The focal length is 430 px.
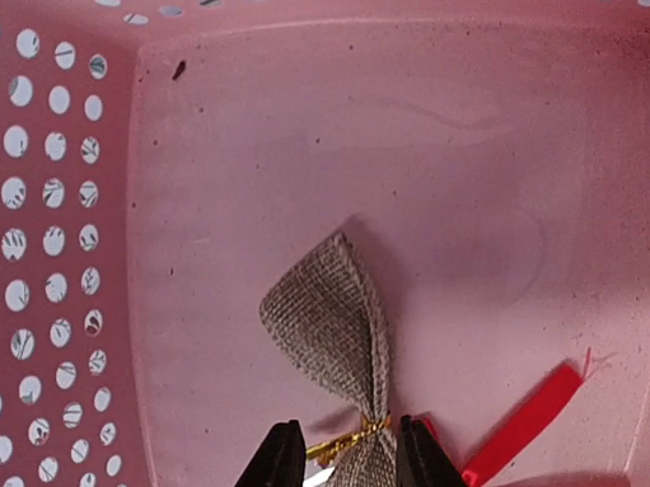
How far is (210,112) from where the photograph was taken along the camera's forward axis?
139 mm

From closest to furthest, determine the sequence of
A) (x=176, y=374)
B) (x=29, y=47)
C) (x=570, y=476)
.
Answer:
(x=29, y=47)
(x=570, y=476)
(x=176, y=374)

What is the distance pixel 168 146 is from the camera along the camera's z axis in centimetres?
14.4

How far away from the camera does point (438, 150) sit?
12.2cm

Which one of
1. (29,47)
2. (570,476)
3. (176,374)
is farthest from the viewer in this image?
(176,374)

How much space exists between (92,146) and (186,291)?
60 millimetres

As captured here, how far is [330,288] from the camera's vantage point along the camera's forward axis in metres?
0.13

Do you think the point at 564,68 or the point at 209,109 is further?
the point at 209,109

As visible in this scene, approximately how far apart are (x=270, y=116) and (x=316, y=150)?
0.02 m

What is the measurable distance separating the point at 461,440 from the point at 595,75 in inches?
4.88

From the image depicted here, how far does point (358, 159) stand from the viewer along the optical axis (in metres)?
0.13

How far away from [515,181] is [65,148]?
13.9 centimetres

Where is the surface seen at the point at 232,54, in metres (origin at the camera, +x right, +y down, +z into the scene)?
(-0.032, -0.064, 0.135)

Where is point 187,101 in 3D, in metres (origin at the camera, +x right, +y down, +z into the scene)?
(-0.048, -0.049, 0.141)

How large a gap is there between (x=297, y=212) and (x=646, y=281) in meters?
0.11

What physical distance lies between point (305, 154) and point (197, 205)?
42 mm

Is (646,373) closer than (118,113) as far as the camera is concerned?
Yes

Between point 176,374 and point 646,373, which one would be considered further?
point 176,374

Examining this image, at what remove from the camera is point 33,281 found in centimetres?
11.0

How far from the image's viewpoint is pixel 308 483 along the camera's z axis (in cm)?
14.1

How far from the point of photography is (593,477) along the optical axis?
0.12 metres

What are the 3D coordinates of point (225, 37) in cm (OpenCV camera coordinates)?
(-3.5, -7.0, 13.5)

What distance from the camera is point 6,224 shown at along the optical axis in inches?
3.93
